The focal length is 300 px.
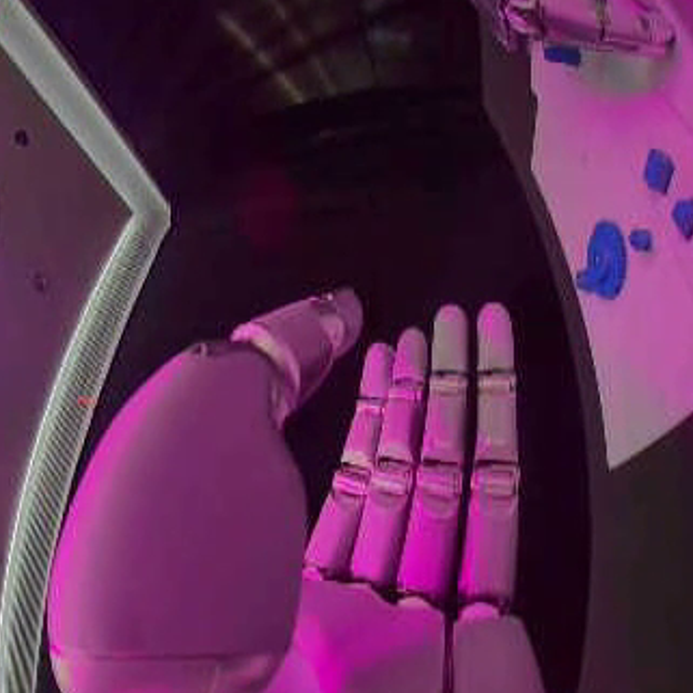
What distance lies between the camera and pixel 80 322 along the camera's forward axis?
113.9 cm

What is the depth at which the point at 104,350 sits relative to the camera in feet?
4.119

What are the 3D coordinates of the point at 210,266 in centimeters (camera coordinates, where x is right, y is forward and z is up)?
(-62.3, 126.1, 31.9)

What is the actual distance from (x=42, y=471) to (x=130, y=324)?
2.688 ft

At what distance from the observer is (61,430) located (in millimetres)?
978

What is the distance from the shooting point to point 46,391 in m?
0.936

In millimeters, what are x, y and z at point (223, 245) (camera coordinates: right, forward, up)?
(-568, 1289, 404)

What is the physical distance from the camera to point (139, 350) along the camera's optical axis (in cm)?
122.8

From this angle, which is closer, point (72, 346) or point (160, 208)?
point (72, 346)

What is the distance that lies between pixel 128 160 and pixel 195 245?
0.726m

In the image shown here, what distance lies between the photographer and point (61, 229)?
100.7 centimetres

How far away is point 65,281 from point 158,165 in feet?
2.757

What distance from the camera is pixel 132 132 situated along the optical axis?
1.349m

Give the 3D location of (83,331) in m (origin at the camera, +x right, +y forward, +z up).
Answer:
(-1.372, 1.137, 0.125)

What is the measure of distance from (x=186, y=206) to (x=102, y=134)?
65.4 centimetres

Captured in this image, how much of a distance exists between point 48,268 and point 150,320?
0.607 meters

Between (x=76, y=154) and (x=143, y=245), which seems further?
(x=143, y=245)

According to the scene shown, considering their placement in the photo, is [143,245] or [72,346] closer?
[72,346]

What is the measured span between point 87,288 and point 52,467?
0.807 meters

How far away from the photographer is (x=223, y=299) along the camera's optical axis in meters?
1.134

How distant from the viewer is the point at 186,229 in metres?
1.510
